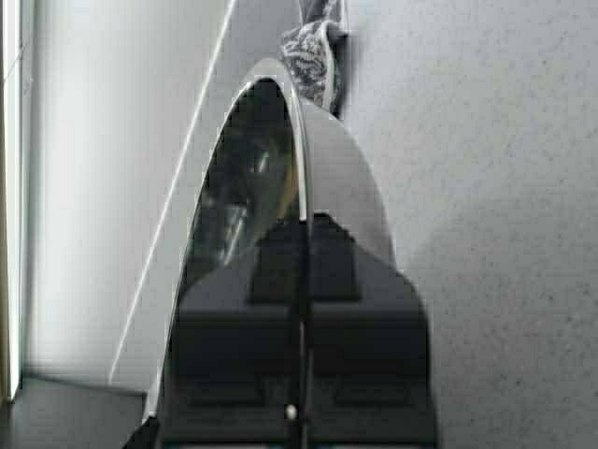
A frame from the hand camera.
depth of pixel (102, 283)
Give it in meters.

1.032 meters.

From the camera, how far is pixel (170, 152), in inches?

Pixel (170, 152) sits about 29.8 inches away.

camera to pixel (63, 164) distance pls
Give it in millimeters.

790 millimeters, roughly.

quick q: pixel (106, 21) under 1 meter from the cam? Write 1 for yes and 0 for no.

1

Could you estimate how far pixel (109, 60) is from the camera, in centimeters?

65.1 centimeters, roughly.

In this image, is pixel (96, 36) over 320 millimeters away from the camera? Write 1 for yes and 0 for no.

1

